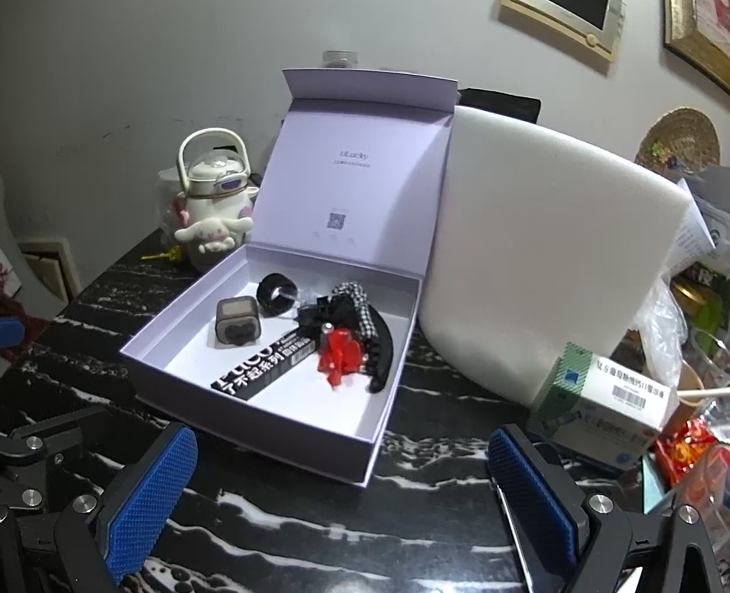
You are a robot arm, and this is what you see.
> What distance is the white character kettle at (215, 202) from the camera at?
Around 15.8 inches.
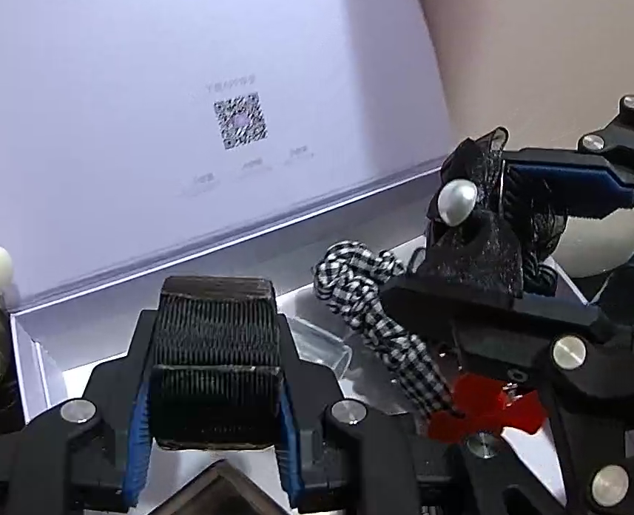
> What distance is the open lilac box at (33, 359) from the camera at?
Around 5.8 inches.
